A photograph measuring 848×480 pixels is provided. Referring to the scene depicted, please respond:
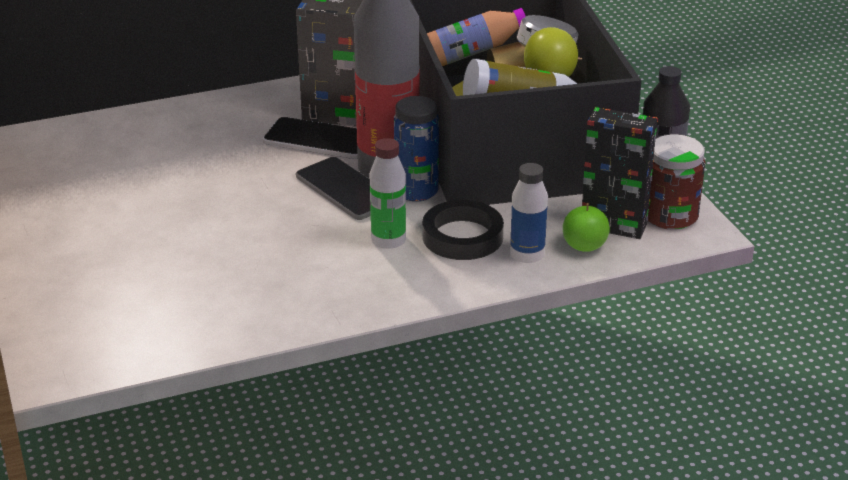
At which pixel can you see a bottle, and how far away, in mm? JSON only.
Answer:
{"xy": [474, 35], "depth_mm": 2195}

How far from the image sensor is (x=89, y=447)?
104.52 inches

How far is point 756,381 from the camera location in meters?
2.805

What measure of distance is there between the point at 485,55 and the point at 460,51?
0.142 metres

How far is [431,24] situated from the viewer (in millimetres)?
2287

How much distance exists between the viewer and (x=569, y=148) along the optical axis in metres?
2.016

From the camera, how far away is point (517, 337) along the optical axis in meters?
2.917

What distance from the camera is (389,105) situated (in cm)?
201.9

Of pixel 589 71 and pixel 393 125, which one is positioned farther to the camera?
pixel 589 71

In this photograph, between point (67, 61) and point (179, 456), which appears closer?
point (67, 61)

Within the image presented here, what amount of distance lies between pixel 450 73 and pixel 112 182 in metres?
0.571

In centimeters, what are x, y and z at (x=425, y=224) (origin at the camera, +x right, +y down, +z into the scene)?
(0.2, -2.0, 195.7)

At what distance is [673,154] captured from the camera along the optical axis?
1940 mm

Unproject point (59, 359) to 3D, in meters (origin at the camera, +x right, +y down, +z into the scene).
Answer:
(-0.432, 0.142, 1.763)

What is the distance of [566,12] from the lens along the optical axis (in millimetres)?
2260

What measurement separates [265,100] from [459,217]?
1.460 ft

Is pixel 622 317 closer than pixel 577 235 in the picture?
No

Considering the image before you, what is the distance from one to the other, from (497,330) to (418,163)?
98.3cm
